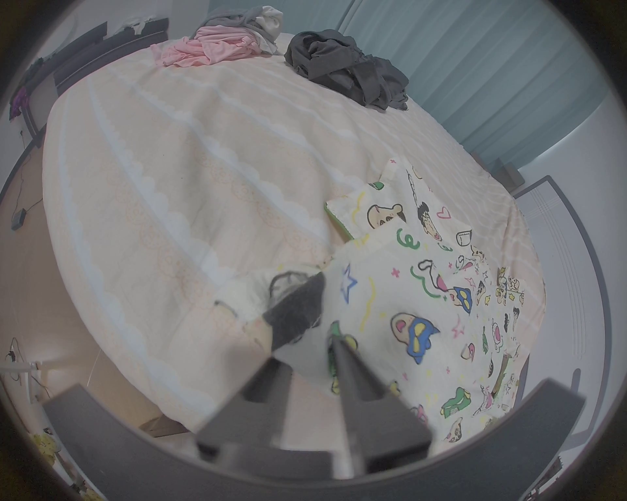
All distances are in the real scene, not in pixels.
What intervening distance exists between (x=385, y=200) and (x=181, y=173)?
20.6 cm

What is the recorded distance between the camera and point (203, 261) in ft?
0.331

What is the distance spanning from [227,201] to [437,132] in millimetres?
901

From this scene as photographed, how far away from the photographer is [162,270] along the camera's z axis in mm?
88

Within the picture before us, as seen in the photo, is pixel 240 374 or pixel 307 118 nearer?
pixel 240 374

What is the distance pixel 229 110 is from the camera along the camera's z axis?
0.526ft

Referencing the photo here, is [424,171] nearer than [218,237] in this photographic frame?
No

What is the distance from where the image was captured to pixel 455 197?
29.7cm

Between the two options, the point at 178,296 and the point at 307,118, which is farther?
the point at 307,118

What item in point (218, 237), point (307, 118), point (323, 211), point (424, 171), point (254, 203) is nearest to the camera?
point (218, 237)

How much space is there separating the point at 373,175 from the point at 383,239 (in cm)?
11.3

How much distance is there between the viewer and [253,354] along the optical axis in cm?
9.4

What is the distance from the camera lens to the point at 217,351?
86mm

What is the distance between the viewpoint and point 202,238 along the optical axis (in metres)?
0.105

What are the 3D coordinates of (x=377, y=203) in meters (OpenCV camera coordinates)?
(0.072, -0.052, 0.175)

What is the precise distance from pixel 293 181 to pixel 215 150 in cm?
8.3

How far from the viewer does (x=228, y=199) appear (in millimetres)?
123

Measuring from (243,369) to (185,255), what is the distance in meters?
0.082

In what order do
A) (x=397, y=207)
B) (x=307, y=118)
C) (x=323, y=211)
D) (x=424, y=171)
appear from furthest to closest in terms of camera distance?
(x=424, y=171) > (x=307, y=118) > (x=397, y=207) > (x=323, y=211)

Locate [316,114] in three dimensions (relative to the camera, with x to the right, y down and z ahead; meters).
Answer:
(0.007, -0.201, 0.210)

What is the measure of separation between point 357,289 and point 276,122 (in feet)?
0.694

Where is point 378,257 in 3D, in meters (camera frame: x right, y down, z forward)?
(0.048, 0.005, 0.118)

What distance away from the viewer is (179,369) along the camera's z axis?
0.074 m
